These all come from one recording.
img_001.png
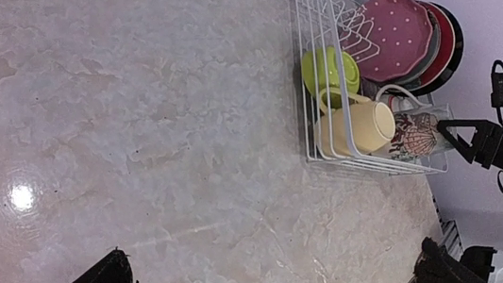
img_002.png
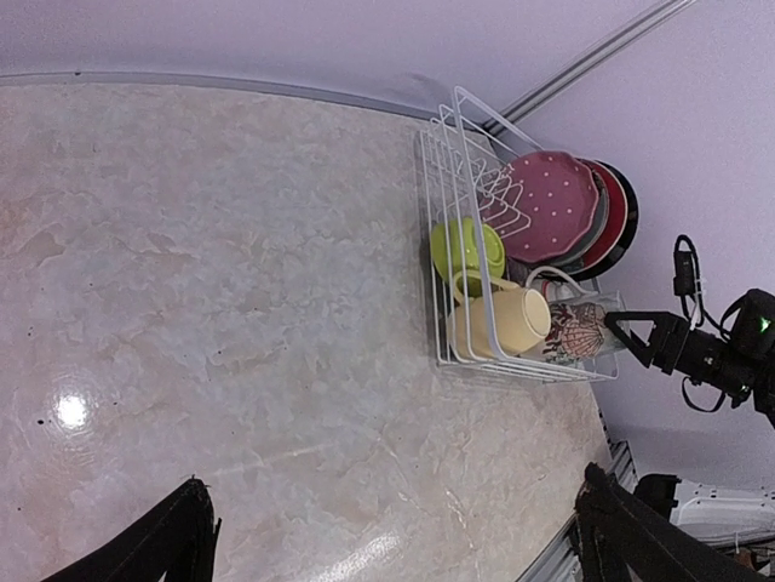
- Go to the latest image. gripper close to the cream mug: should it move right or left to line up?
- Right
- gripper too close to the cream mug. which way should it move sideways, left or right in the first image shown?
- Left
